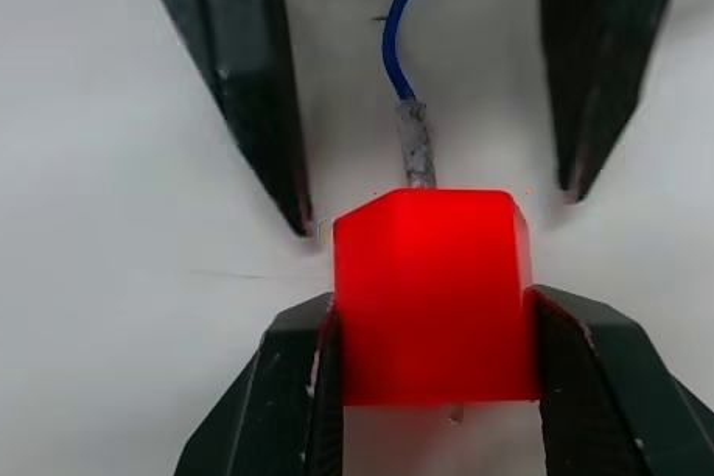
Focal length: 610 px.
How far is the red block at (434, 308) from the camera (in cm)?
8.5
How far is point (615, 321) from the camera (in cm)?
7.8
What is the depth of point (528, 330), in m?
0.088
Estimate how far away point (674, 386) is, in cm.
6.7
